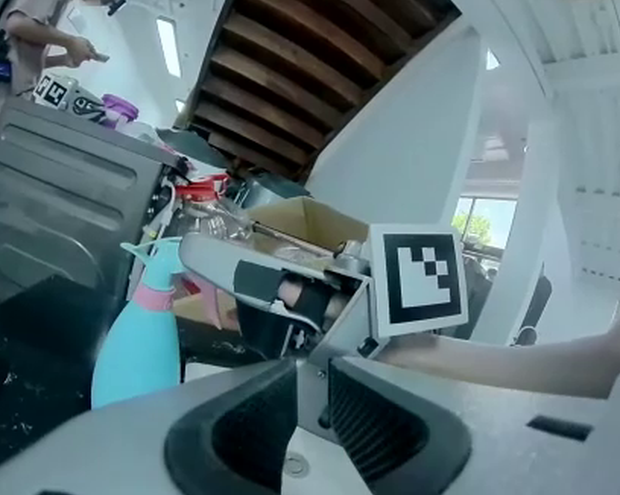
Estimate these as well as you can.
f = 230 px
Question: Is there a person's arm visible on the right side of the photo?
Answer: Yes, a bare arm extends in from the right side of the photo.

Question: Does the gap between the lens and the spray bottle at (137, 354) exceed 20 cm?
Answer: Nope

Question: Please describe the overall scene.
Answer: The photo shows a cluttered indoor space with white walls, seen at a tilt from a camera mounted behind a pair of dark gripper jaws. A turquoise bottle and a device bearing a black-and-white square marker stand near the jaws, with a cardboard box and assorted items behind them. Dark wooden slats rise overhead, and part of a person is visible at the upper left.

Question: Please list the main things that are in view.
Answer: In view are a turquoise bottle with a pink collar, a white panel bearing a black square marker, a cardboard box, a grey cabinet-like surface, a wooden slatted structure, a window, parts of people, and the dark jaws of a gripper.

